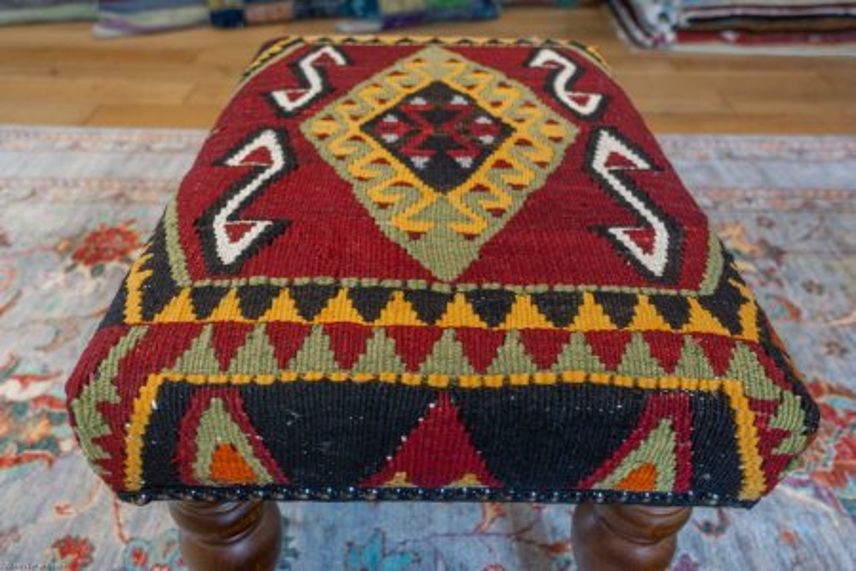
Of the point at (35, 356) and the footstool seat cushion seen at (434, 295), the more remote from the camera is the point at (35, 356).
From the point at (697, 271) to the footstool seat cushion seen at (434, 295) it is 6.3 in.
The point at (697, 271) has a depth from the camera of 28.8 in.
In camera coordinates, the point at (398, 259) has a depth of 28.6 in.
The range from the camera to the point at (598, 408) is 26.3 in.
